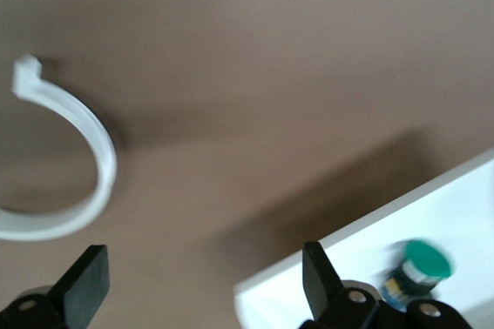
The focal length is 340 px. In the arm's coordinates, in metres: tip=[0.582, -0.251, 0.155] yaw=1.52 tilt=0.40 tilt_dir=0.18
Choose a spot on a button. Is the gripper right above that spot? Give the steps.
Button: at (422, 265)
Spot straight below the gripper: (198, 111)
Offset right in the image ≈ 0.185 m
Offset up in the image ≈ -0.116 m
Image right, in the arm's axes = (cos(yaw), sin(yaw)) = (cos(1.52), sin(1.52)) = (0.051, 0.999)
Image up, in the arm's axes = (-sin(yaw), cos(yaw)) = (-0.999, 0.051)
Move = offset right × image right + offset up × image up = 0.185 × (0.051, 0.999) + (-0.116) × (-0.999, 0.051) = (0.125, 0.179) m
Goal = tip + move = (0.582, -0.251) + (0.125, 0.179) = (0.707, -0.072) m
Length of the move = √(0.125² + 0.179²) = 0.218 m
Lined up (within 0.02 m)? 0.218 ≥ 0.02, so no
